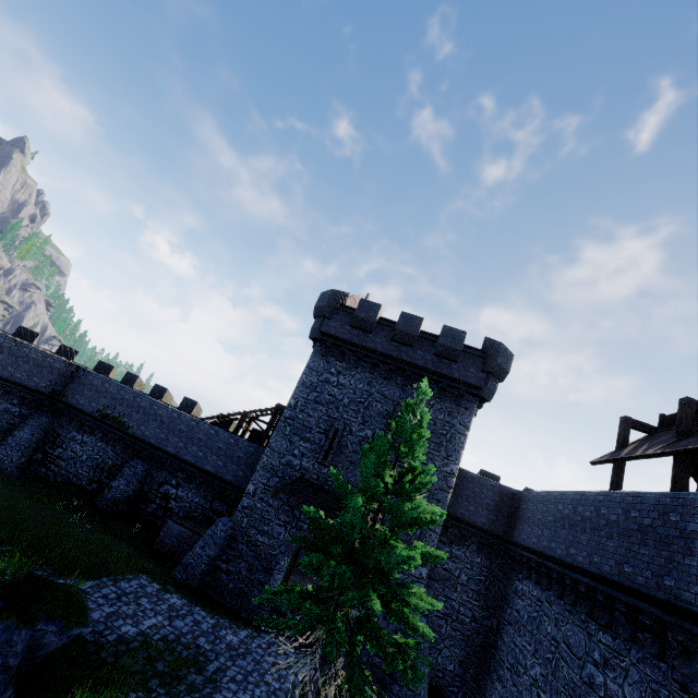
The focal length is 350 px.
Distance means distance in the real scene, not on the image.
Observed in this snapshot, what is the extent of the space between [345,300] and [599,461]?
1485 centimetres

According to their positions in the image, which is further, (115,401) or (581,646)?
(115,401)

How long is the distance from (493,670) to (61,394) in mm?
30676

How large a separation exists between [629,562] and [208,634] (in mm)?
14485

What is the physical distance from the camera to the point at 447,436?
60.5 feet

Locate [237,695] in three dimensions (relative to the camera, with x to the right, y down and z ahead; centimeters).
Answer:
(-348, 1079, 1088)

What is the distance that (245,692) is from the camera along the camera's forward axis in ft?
36.6

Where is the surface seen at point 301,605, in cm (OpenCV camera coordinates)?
(-128, 692, 941)

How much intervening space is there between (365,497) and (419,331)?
1141 centimetres

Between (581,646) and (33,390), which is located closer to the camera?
(581,646)

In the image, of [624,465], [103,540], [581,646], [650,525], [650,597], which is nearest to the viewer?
[650,597]

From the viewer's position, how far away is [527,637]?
14.3m

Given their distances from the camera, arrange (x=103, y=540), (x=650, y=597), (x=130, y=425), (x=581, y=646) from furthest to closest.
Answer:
(x=130, y=425) → (x=103, y=540) → (x=581, y=646) → (x=650, y=597)

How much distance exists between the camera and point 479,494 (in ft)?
63.9

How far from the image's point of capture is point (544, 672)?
12.4 m

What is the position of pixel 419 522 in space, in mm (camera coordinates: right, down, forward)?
(1931, 4774, 9578)

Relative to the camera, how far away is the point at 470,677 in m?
16.9

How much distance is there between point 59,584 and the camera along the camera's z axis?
9.50m

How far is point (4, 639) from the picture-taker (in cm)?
746

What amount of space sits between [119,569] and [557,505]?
1855 cm

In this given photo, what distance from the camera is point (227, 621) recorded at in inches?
580

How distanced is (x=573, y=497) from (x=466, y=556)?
7.93m

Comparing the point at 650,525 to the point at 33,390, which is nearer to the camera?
the point at 650,525
